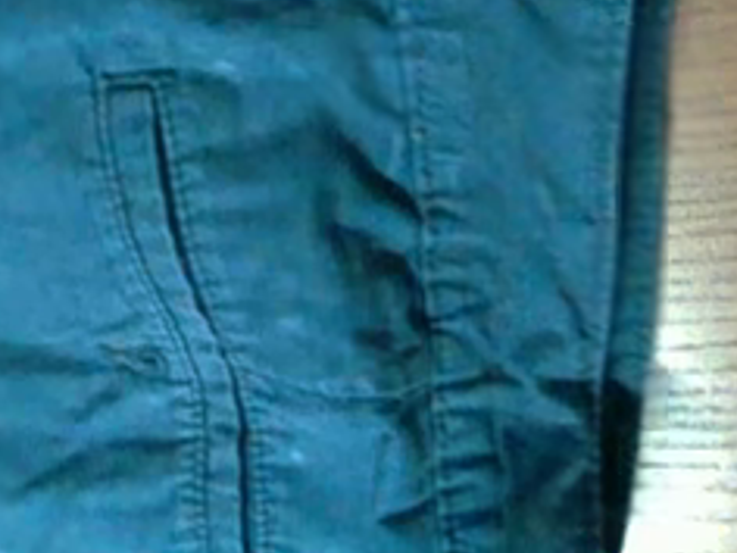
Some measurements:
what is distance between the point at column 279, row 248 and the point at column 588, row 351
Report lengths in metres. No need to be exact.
0.07 metres

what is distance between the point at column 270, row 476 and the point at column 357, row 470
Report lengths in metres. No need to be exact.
0.02 metres

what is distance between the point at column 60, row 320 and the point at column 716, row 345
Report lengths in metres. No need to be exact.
0.15 metres

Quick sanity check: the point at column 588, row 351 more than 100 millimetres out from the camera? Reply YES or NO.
YES

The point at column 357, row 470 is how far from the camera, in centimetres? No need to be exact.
24 centimetres

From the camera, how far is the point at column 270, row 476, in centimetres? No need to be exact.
24 centimetres

